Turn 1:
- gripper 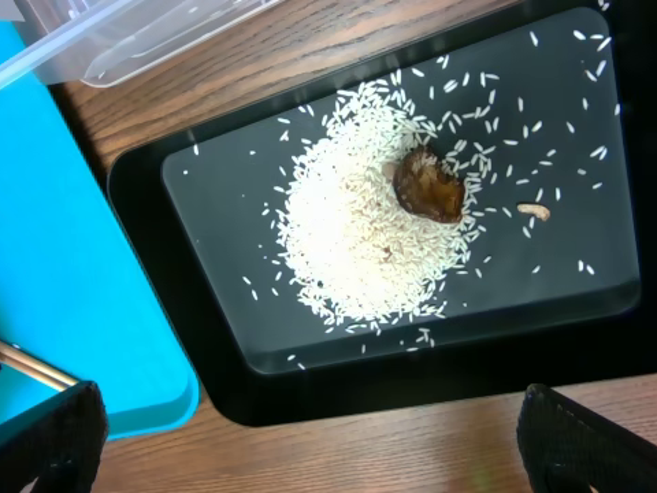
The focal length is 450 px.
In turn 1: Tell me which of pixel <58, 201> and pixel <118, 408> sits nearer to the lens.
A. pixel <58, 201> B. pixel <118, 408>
A.
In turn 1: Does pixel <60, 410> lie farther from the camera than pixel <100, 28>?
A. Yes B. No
B.
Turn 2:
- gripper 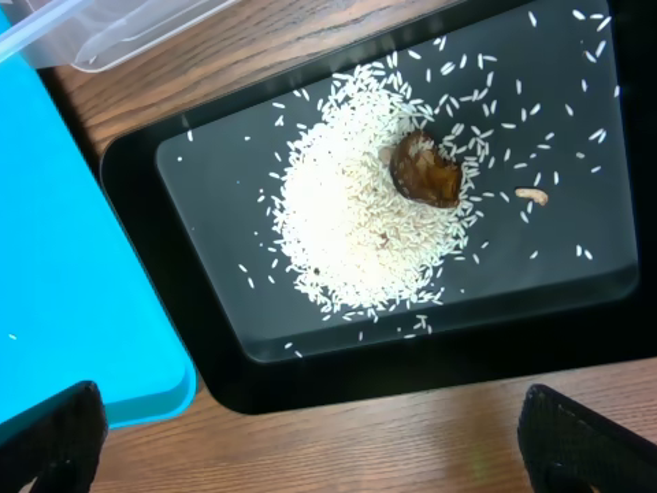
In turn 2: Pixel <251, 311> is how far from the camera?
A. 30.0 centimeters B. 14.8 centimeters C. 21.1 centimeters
A.
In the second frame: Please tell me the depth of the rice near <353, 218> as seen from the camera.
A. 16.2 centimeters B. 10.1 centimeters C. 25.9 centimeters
C.
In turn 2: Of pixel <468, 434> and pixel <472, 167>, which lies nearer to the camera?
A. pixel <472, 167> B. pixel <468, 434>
A.
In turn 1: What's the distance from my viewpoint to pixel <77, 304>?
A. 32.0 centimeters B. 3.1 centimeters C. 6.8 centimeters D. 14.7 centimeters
A.
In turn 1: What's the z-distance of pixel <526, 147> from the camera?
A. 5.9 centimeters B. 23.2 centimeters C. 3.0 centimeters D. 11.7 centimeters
B.
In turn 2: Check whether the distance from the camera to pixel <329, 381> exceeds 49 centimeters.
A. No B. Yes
A.
